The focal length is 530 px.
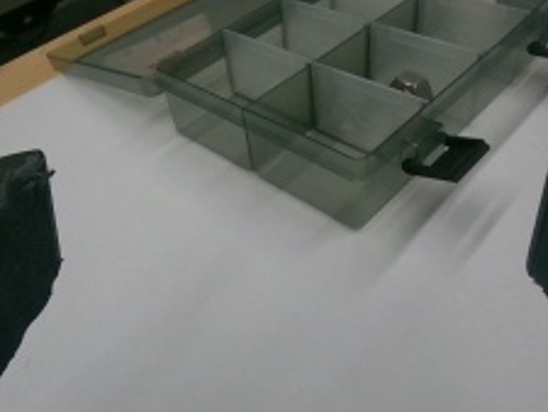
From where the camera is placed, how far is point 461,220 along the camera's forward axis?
231 mm

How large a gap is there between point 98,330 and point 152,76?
13.4 cm

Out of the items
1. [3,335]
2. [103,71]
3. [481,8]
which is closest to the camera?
[3,335]

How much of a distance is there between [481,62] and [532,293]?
107mm

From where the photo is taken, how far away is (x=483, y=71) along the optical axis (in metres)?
0.251

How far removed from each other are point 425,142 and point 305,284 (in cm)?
7.7

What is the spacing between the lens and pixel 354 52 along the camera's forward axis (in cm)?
27.9

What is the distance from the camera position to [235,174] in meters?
0.268

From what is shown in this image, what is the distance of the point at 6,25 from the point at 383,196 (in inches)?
83.10

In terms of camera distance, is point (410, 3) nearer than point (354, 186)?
No

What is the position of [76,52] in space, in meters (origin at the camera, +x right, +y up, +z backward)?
(-0.140, 0.109, -0.368)

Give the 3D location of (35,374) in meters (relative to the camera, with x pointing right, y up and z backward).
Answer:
(-0.090, -0.063, -0.195)

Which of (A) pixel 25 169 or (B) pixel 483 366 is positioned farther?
(B) pixel 483 366

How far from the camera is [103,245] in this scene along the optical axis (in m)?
0.240

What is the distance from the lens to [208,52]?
288mm

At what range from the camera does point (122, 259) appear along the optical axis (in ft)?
0.764

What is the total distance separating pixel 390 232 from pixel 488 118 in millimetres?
99

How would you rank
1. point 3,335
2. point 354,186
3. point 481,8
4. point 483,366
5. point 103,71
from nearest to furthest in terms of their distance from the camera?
point 3,335 < point 483,366 < point 354,186 < point 481,8 < point 103,71

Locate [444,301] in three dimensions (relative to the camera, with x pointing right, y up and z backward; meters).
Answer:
(0.065, -0.036, -0.203)

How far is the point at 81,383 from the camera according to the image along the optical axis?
0.627 feet

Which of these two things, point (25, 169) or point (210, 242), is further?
point (210, 242)

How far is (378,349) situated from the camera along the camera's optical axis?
7.51 inches

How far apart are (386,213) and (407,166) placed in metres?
0.028
